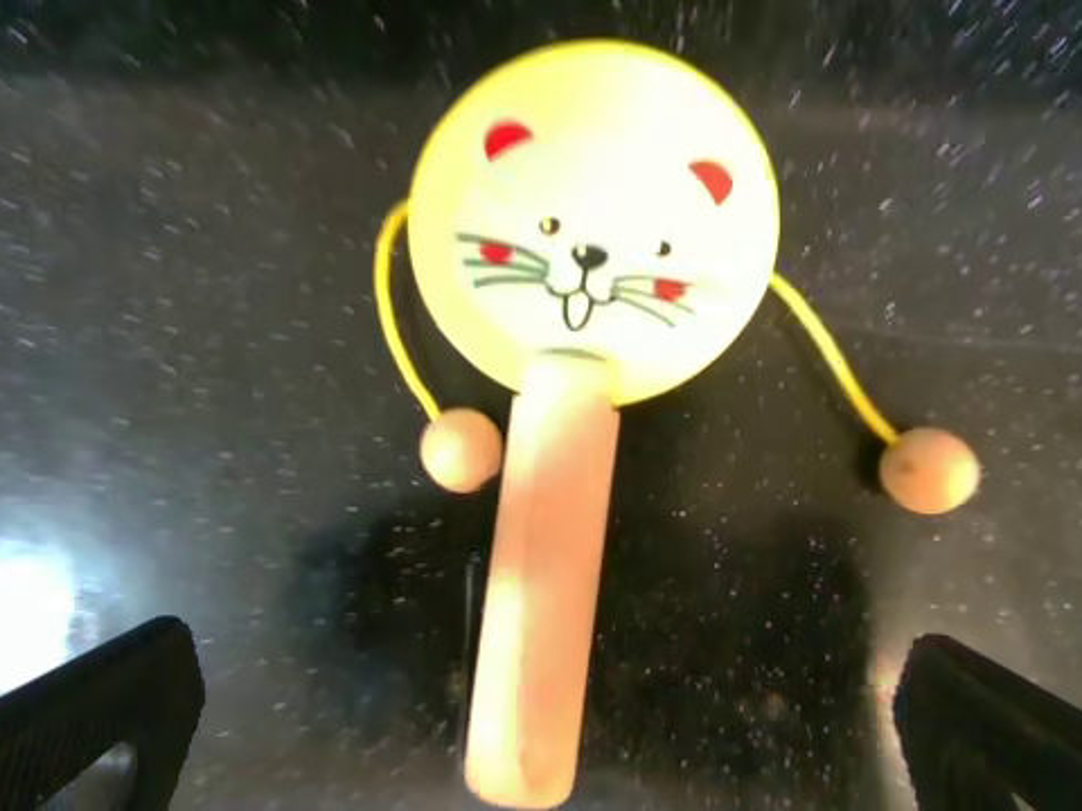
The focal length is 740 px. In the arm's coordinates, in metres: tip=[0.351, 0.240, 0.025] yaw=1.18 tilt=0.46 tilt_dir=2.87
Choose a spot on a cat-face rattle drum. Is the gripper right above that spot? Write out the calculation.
Cat-face rattle drum: at (593, 244)
Spot straight below the gripper: (550, 638)
Offset right in the image ≈ 0.004 m
Offset up in the image ≈ 0.053 m
Image right, in the arm's axes = (cos(yaw), sin(yaw)) = (cos(1.18), sin(1.18)) = (0.381, 0.925)
Image up, in the arm's axes = (-sin(yaw), cos(yaw)) = (-0.925, 0.381)
Move = offset right · image right + offset up · image up = 0.004 · (0.381, 0.925) + 0.053 · (-0.925, 0.381) = (-0.048, 0.024) m
Goal = tip + move = (0.351, 0.240) + (-0.048, 0.024) = (0.303, 0.264) m
Distance to move = √((-0.048)² + 0.024²) = 0.054 m
Lined up (within 0.02 m)? 0.054 ≥ 0.02, so no
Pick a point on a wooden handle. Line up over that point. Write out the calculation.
Wooden handle: at (535, 562)
Spot straight below the gripper: (550, 638)
Offset right in the image ≈ -0.002 m
Offset up in the image ≈ 0.011 m
Image right, in the arm's axes = (cos(yaw), sin(yaw)) = (cos(1.18), sin(1.18)) = (0.381, 0.925)
Image up, in the arm's axes = (-sin(yaw), cos(yaw)) = (-0.925, 0.381)
Move = offset right · image right + offset up · image up = -0.002 · (0.381, 0.925) + 0.011 · (-0.925, 0.381) = (-0.011, 0.002) m
Goal = tip + move = (0.351, 0.240) + (-0.011, 0.002) = (0.340, 0.242) m
Distance to move = √((-0.011)² + 0.002²) = 0.011 m
Lined up before the move (within 0.02 m)? 0.011 < 0.02, so yes
